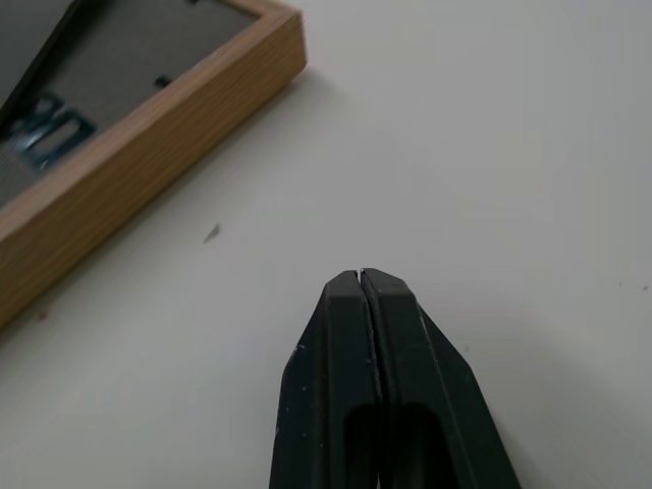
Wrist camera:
For the spot at x=269, y=17 versus the spot at x=31, y=216, closer to the camera is the spot at x=31, y=216.
Going straight from the spot at x=140, y=207 to the spot at x=321, y=306 covers 8 cm.
Depth comparison of the spot at x=321, y=306 and the spot at x=140, y=207: the farther is the spot at x=140, y=207.
Going straight from the spot at x=165, y=176 to the spot at x=31, y=216 covers 4 cm.
The camera sees the spot at x=52, y=192 at a depth of 10 cm.
Along the camera's viewing axis, the spot at x=15, y=83 is 14 cm out.
Measured from the camera, the spot at x=165, y=176 is 13 cm away.
